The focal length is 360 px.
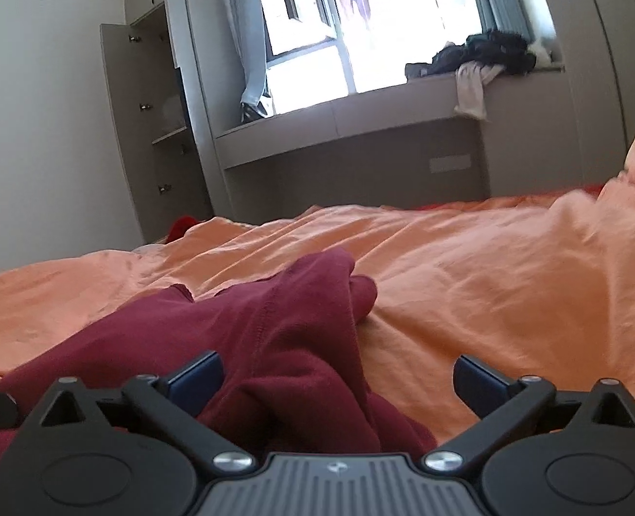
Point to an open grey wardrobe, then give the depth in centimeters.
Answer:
(155, 117), 213.1 centimeters

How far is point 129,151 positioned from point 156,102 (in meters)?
0.435

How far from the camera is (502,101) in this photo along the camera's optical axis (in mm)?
1352

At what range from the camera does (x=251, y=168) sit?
2193 mm

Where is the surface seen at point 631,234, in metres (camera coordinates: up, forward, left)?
(0.022, 0.204, -0.246)

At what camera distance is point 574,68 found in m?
1.170

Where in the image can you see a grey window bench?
[383, 127]

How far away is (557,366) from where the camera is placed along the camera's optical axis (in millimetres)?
173

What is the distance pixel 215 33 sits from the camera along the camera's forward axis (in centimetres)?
193.6

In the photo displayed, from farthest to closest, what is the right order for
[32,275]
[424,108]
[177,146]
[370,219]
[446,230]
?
[177,146]
[424,108]
[32,275]
[370,219]
[446,230]

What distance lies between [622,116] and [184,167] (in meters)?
2.635

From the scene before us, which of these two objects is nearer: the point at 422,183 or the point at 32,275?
the point at 32,275

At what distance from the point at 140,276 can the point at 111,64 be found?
1903mm

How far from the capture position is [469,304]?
0.249 meters

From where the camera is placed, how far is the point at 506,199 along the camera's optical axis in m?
0.970

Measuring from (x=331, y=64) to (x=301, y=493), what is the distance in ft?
8.420

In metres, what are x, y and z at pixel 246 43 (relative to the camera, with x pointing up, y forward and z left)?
(1.409, 2.045, 0.486)

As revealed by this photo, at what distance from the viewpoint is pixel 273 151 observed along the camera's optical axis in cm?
184.0

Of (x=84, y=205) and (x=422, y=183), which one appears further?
(x=422, y=183)
